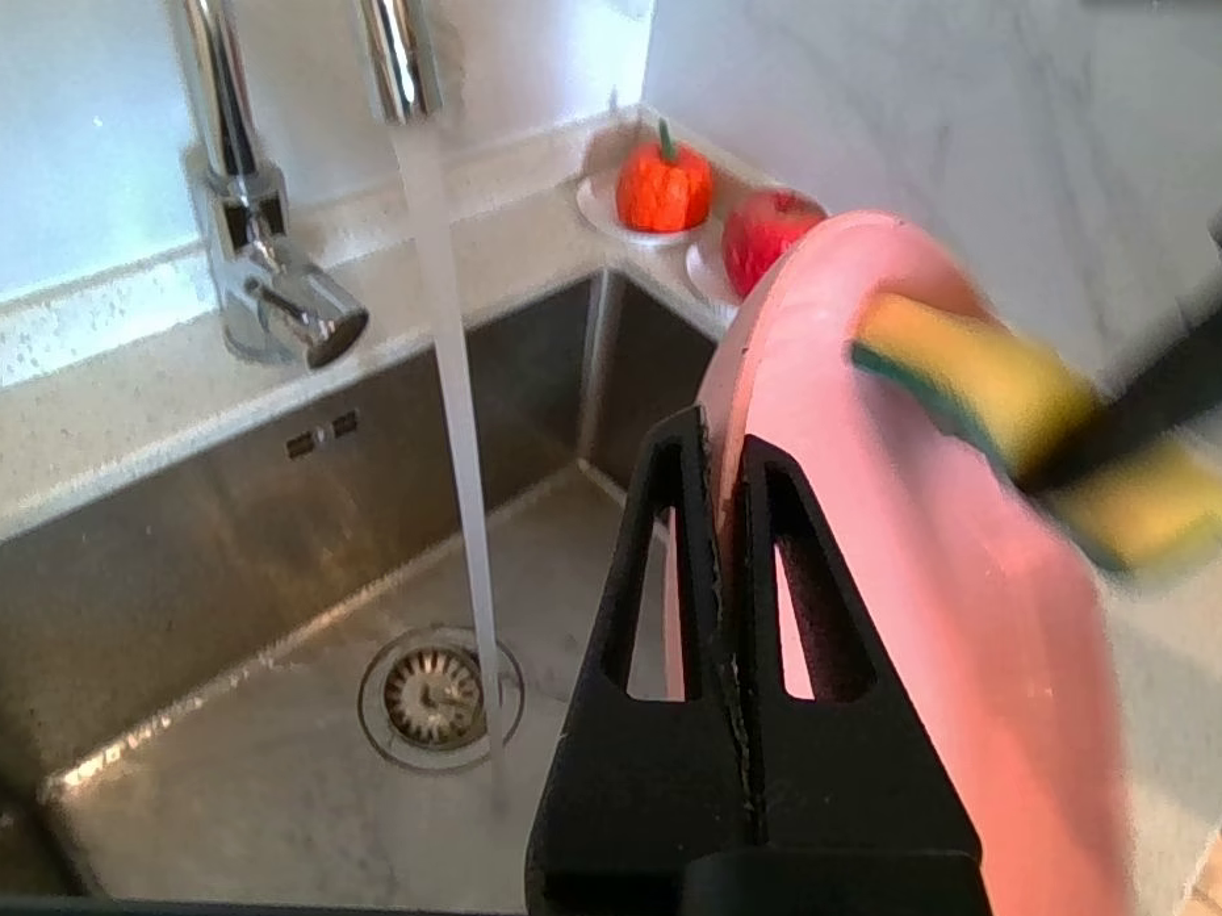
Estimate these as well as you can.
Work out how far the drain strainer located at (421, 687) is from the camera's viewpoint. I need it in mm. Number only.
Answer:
666
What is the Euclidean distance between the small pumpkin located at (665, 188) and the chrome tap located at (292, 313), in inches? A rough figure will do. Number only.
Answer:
12
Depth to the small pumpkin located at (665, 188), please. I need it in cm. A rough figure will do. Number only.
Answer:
64
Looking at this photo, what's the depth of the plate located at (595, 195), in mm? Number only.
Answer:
696
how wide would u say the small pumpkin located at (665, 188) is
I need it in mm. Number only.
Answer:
72
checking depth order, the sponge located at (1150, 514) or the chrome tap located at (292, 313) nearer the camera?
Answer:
sponge
